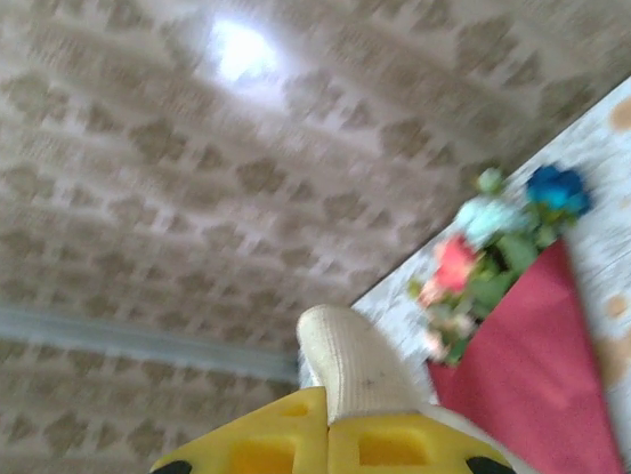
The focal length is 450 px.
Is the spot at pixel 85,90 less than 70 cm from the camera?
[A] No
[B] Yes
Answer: B
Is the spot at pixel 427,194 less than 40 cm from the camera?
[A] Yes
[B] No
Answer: B
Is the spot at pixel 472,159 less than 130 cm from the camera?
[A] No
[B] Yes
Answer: B
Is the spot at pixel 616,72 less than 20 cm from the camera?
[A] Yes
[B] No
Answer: B
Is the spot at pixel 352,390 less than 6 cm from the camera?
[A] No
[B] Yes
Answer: A
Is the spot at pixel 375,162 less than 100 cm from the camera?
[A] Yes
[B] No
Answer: A
